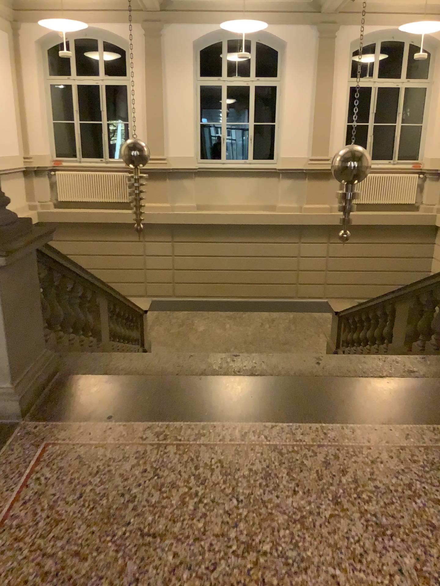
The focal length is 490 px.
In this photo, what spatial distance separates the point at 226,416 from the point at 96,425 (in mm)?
675

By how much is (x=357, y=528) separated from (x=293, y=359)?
59.9 inches

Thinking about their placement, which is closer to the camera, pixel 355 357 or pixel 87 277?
pixel 355 357

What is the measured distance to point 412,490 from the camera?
202 centimetres

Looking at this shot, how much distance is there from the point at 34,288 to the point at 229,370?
124 centimetres

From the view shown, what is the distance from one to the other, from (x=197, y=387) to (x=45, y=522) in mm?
1179

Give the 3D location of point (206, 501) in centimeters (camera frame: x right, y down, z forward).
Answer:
(-5, 85, 193)

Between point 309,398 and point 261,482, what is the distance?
2.62ft

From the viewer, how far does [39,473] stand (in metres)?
2.08

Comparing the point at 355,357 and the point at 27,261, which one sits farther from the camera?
the point at 355,357

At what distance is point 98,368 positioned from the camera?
3055 mm

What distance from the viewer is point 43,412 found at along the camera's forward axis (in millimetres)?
2564

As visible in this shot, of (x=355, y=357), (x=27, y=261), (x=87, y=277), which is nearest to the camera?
(x=27, y=261)

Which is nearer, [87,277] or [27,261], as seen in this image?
[27,261]

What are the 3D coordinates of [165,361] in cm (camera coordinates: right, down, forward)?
(-35, 49, 320)

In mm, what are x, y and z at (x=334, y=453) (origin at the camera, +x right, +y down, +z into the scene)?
(534, 771, 2250)

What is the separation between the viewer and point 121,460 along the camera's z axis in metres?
2.18

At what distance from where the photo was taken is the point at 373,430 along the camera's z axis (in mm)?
2438

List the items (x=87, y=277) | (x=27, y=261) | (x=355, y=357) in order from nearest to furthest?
1. (x=27, y=261)
2. (x=355, y=357)
3. (x=87, y=277)

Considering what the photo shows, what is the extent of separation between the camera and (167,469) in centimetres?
213

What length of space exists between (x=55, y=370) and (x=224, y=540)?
1663mm

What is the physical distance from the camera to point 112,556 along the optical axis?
1673mm

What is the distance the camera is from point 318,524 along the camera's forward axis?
1.82 m
